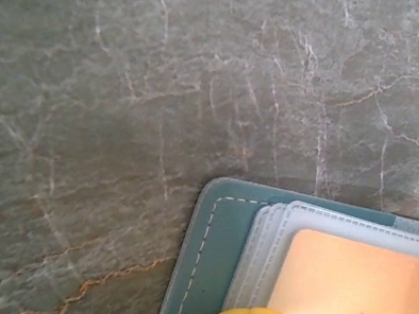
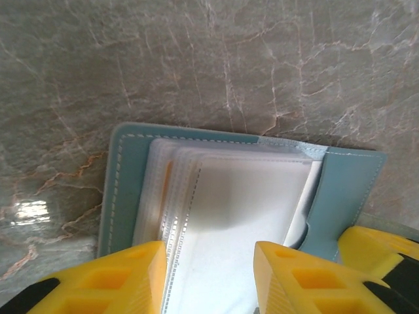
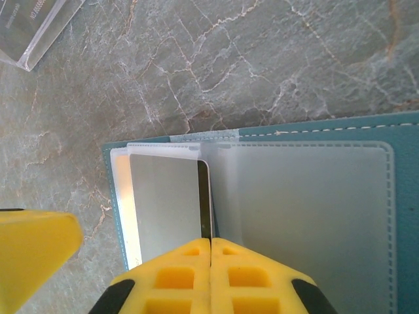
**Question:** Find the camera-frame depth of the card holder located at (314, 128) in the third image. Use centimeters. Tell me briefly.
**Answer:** 7.6 cm.

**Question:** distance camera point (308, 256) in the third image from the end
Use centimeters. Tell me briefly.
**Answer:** 9.4 cm from the camera.

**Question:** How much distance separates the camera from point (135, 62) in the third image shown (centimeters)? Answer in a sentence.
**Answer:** It's 12.9 cm away.

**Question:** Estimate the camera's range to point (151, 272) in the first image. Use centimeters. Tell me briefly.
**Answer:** Maybe 8.5 cm.

